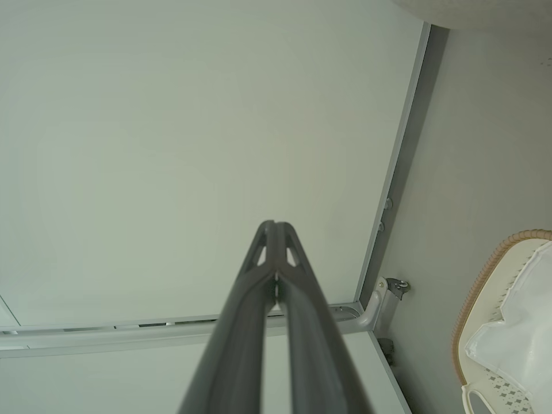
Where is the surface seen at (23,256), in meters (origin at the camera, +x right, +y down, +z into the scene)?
(-0.709, 0.138, 0.749)

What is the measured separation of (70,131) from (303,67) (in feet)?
1.779

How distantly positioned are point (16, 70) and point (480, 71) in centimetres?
93.9

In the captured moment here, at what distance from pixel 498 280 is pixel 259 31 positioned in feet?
1.996

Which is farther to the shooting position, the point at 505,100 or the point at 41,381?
the point at 41,381

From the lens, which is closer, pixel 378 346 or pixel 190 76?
pixel 190 76

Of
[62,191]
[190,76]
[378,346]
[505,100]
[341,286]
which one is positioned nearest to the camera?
[505,100]

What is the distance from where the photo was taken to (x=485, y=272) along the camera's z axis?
0.397 m

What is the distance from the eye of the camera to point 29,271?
77.8cm

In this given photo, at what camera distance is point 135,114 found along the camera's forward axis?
62.0 centimetres

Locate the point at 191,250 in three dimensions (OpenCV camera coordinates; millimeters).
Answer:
(-249, 128, 824)

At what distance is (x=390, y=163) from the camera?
76.3 centimetres

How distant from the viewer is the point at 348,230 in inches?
33.98

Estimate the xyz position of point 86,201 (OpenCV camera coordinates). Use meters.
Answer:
(-0.483, -0.014, 0.698)

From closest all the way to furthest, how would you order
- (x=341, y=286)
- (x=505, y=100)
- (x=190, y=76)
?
(x=505, y=100)
(x=190, y=76)
(x=341, y=286)

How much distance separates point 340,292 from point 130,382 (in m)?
0.696

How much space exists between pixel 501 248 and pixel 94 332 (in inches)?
41.51

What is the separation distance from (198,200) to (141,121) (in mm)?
236

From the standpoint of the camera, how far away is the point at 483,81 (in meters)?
0.554

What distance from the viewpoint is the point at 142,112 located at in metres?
0.620

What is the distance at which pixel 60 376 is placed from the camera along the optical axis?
729mm

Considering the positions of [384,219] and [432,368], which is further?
[384,219]

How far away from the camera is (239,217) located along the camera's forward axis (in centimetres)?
79.2
